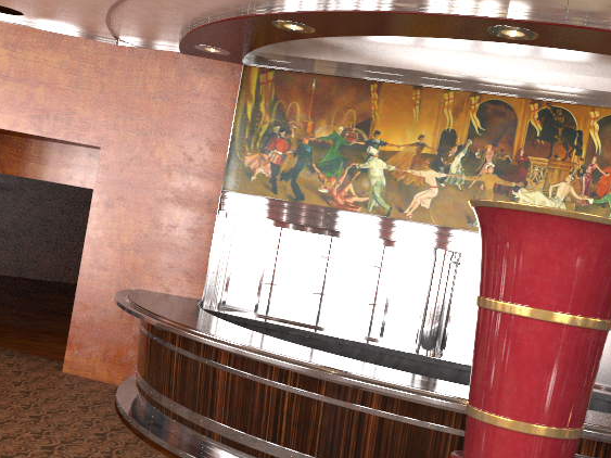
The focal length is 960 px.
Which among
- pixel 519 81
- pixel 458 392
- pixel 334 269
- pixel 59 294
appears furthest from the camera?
pixel 59 294

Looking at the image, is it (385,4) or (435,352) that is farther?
(435,352)

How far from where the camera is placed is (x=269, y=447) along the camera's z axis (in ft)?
22.7

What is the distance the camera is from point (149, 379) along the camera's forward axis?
27.5 ft

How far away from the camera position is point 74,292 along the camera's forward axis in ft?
64.4

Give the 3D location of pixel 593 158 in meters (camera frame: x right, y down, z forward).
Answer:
(2.67, -0.65, 8.95)

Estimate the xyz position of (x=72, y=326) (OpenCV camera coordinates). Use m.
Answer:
(-2.51, 1.05, 10.33)

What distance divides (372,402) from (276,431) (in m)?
0.84

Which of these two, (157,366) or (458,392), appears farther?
(157,366)

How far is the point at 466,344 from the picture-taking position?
9418 mm

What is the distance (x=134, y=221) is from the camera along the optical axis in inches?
400

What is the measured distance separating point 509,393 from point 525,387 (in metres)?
0.03

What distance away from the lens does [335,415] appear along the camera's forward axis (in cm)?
661

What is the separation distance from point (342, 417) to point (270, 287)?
12.0ft

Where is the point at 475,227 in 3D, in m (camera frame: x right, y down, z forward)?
(1.64, -0.01, 9.26)

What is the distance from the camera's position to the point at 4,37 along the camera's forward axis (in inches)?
402

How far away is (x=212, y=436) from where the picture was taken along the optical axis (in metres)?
7.36

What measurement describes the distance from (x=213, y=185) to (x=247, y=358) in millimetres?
3377

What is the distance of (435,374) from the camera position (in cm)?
905

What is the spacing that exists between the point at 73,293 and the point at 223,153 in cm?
1022

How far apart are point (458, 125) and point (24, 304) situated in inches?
371

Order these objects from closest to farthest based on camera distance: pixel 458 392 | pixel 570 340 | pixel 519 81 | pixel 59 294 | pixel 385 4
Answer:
pixel 570 340, pixel 458 392, pixel 385 4, pixel 519 81, pixel 59 294

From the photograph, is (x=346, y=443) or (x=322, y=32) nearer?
(x=346, y=443)
